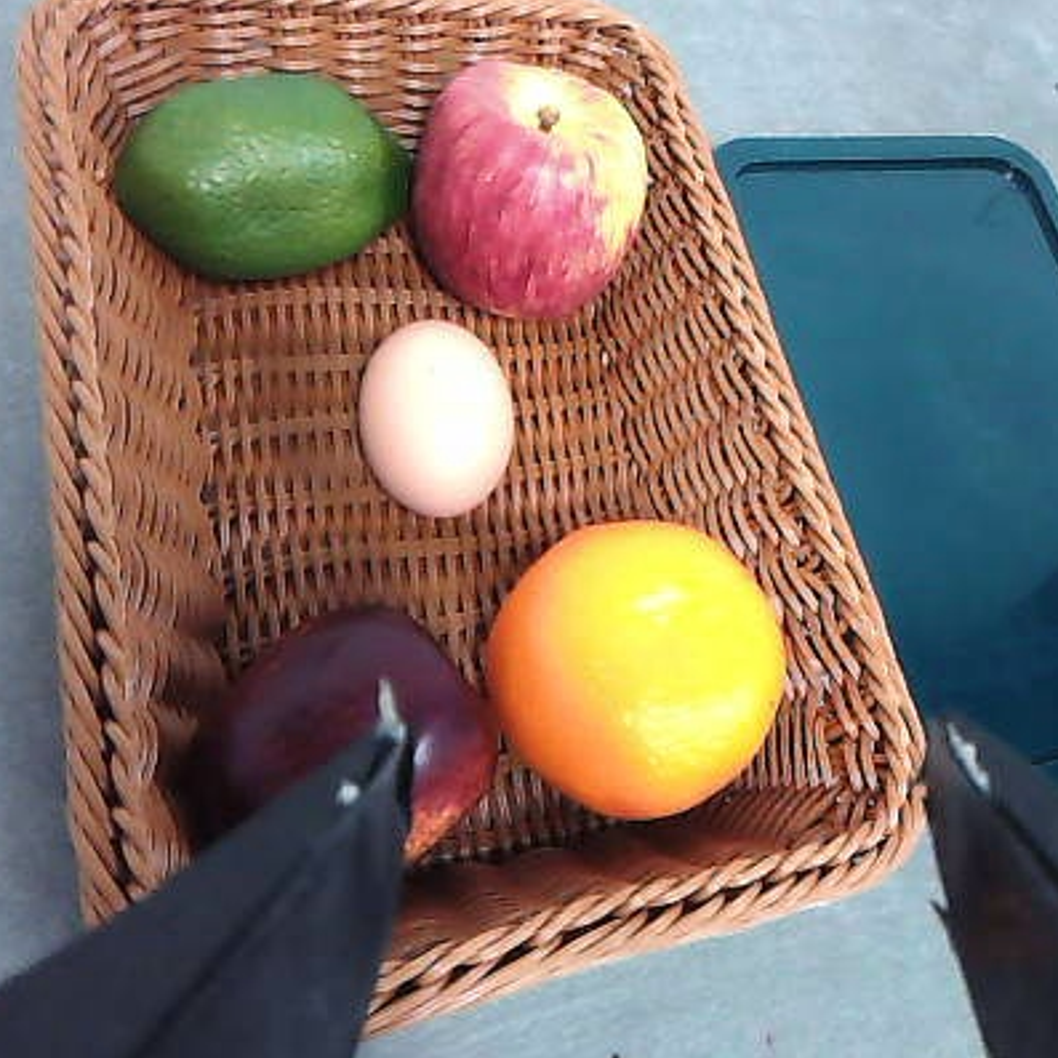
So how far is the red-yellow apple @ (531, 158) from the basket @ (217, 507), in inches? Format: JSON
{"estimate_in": 5.2}
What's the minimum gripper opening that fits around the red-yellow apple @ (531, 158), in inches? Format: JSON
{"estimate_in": 2.7}
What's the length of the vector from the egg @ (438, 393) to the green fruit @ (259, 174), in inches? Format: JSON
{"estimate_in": 3.1}
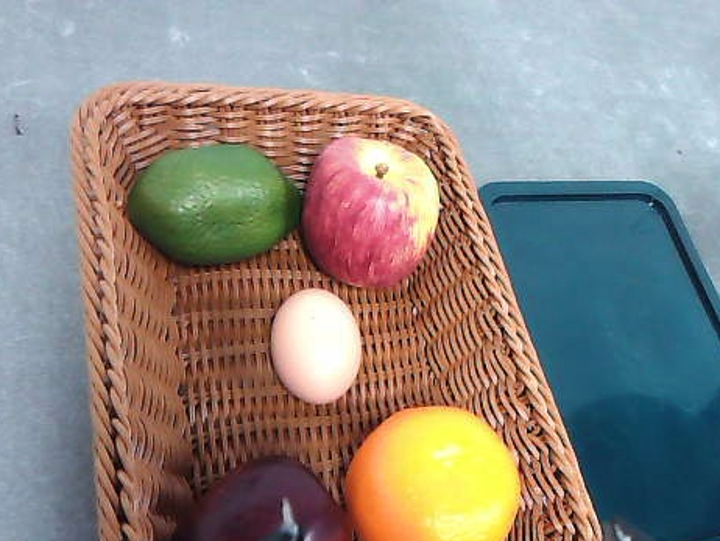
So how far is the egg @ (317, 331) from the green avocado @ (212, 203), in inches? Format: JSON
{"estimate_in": 3.1}
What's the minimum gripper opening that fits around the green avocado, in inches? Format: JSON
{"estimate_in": 2.2}
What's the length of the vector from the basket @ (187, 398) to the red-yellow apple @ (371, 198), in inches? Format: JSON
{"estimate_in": 5.2}
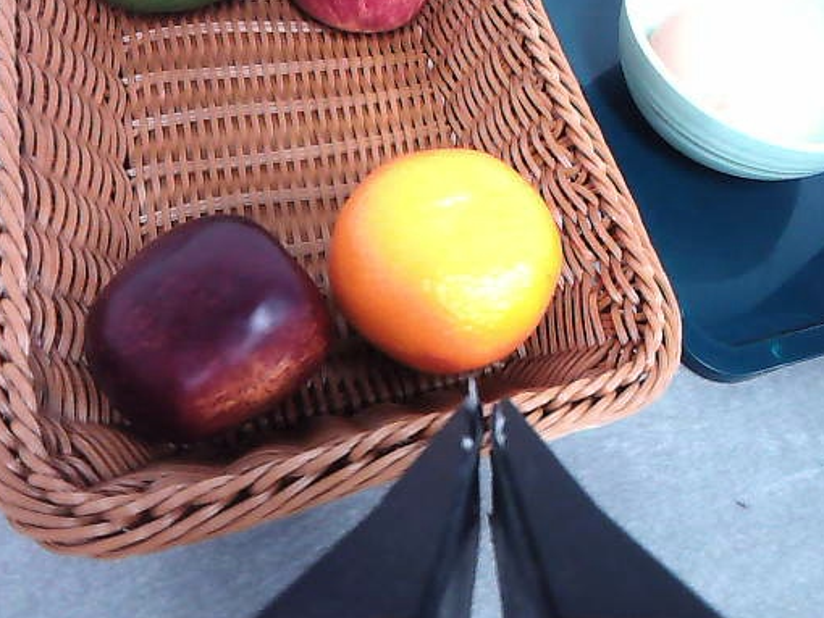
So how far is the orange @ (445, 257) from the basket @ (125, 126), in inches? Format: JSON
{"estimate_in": 6.0}
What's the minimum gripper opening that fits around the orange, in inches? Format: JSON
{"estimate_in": 2.9}
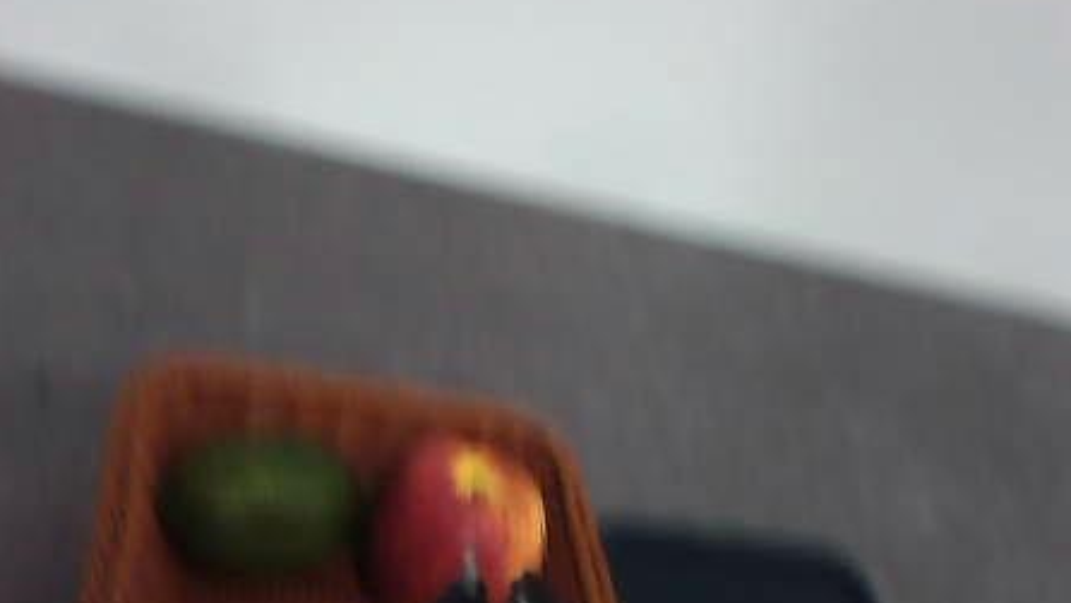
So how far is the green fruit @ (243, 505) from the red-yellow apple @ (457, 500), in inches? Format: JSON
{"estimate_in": 3.2}
